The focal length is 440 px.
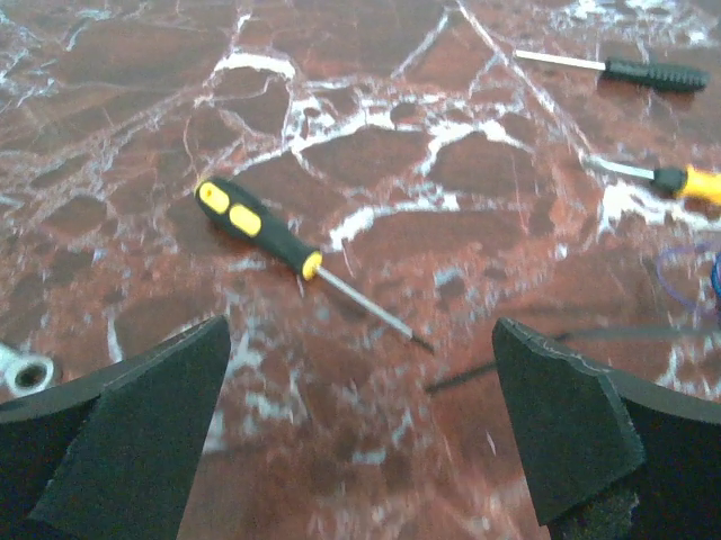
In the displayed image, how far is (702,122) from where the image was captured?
1.052 feet

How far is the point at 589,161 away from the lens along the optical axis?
295mm

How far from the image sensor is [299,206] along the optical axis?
0.877ft

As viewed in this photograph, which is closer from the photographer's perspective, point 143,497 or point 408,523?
point 143,497

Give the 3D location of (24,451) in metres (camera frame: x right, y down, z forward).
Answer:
(-0.047, 0.025, 0.061)

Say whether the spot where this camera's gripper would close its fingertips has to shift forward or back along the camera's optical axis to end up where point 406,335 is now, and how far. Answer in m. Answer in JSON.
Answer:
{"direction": "forward", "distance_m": 0.071}

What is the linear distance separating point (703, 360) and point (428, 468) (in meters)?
0.15

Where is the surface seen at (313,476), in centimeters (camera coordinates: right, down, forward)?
(-2.0, 8.7, 18.6)

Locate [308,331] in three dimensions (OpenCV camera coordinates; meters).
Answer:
(-0.027, 0.030, 0.223)

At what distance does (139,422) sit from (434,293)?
6.68 inches

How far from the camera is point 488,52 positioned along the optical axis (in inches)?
14.32

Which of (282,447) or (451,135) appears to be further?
(451,135)

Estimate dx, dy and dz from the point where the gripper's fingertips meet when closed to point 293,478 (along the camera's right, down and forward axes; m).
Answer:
(-0.023, 0.070, 0.036)

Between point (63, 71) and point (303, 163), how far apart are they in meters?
0.22

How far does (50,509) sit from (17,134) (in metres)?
0.32

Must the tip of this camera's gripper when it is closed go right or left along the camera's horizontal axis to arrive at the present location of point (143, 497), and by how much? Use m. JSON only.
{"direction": "left", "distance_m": 0.040}

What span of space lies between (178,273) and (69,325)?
0.190 ft

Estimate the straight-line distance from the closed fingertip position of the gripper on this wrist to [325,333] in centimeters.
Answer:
7.5

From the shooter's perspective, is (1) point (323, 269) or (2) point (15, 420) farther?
(1) point (323, 269)

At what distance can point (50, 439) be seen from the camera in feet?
0.22

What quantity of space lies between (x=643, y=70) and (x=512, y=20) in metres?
0.12

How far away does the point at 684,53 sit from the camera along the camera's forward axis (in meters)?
0.37

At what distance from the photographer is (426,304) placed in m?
0.23

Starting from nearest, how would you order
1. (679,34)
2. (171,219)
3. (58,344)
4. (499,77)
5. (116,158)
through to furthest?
(58,344) → (171,219) → (116,158) → (499,77) → (679,34)

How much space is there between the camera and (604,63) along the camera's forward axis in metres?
0.34

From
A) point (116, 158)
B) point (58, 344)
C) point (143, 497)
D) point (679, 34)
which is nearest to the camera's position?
point (143, 497)

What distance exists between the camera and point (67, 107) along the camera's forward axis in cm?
31.4
